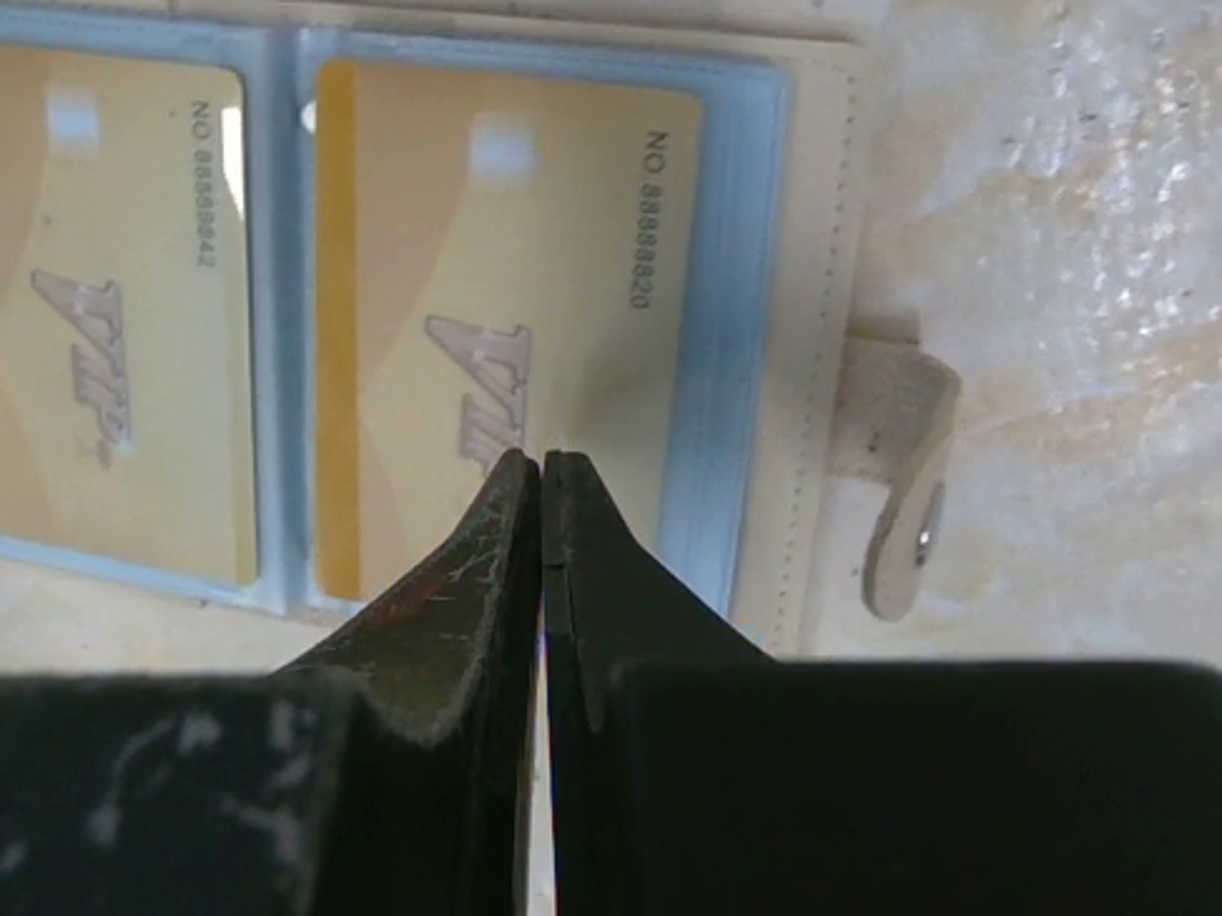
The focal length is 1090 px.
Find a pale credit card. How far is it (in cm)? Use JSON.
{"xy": [508, 181], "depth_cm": 15.1}
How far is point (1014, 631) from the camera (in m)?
0.163
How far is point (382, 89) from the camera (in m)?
0.151
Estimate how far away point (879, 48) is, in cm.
14.4
